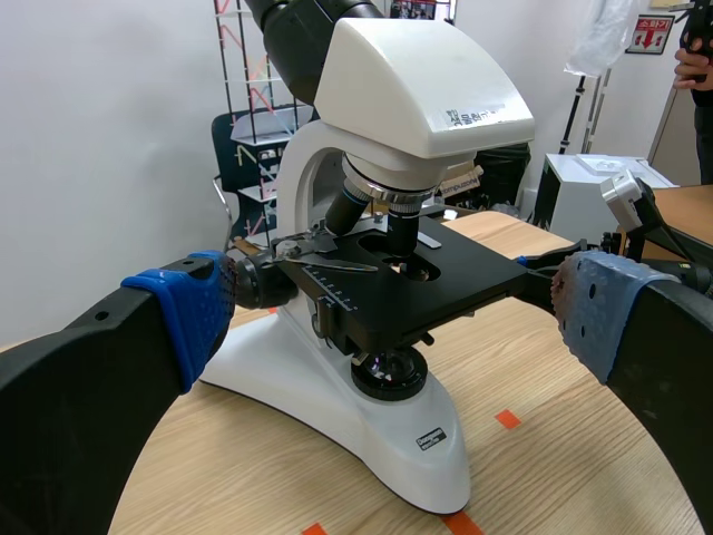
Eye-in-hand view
Q: Depth estimate for the surface at (340,239), please. [centimeters]
A: 34.3 centimetres
Q: how far away is the surface at (417,319) from the camera in this shot
[centimeters]
A: 25.8 centimetres
Q: From the camera, how far is the surface at (23,210) in centimeters?
A: 109.1 centimetres
